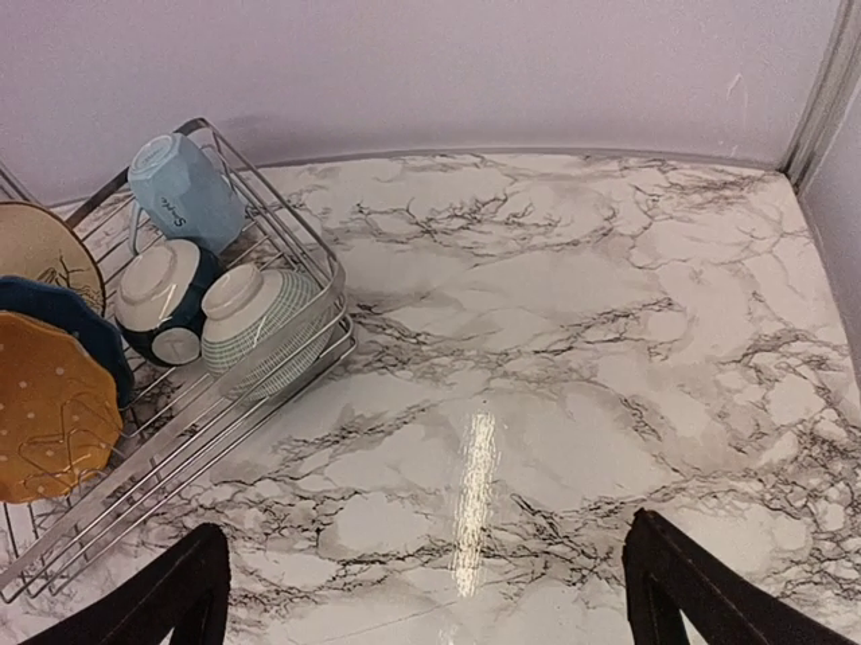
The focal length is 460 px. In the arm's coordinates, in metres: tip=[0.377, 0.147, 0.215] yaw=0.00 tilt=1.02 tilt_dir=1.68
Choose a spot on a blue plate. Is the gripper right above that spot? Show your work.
Blue plate: at (55, 305)
Where the gripper would land: (477, 568)
Gap right in the image: about -0.285 m
Gap up in the image: about 0.148 m
Image right, in the arm's axes = (cos(yaw), sin(yaw)) = (cos(0.00), sin(0.00)) = (1.000, 0.000)
Image up, in the arm's axes = (-sin(yaw), cos(yaw)) = (0.000, 1.000)
Move = gap right * image right + gap up * image up = -0.285 * (1.000, 0.000) + 0.148 * (0.000, 1.000) = (-0.285, 0.148) m
New position = tip + move = (0.377, 0.147) + (-0.285, 0.148) = (0.092, 0.295) m
Distance to move = sqrt((-0.285)^2 + 0.148^2) = 0.321 m
Lined up (within 0.02 m)? 0.321 >= 0.02, so no
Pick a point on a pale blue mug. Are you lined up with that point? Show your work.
Pale blue mug: at (186, 198)
Where the gripper would land: (477, 568)
Gap right in the image: about -0.221 m
Gap up in the image: about 0.273 m
Image right, in the arm's axes = (cos(yaw), sin(yaw)) = (cos(0.00), sin(0.00)) = (1.000, 0.000)
Image up, in the arm's axes = (-sin(yaw), cos(yaw)) = (0.000, 1.000)
Move = gap right * image right + gap up * image up = -0.221 * (1.000, 0.000) + 0.273 * (0.000, 1.000) = (-0.221, 0.273) m
New position = tip + move = (0.377, 0.147) + (-0.221, 0.273) = (0.156, 0.420) m
Distance to move = sqrt((-0.221)^2 + 0.273^2) = 0.351 m
Lined up (within 0.02 m)? 0.351 >= 0.02, so no
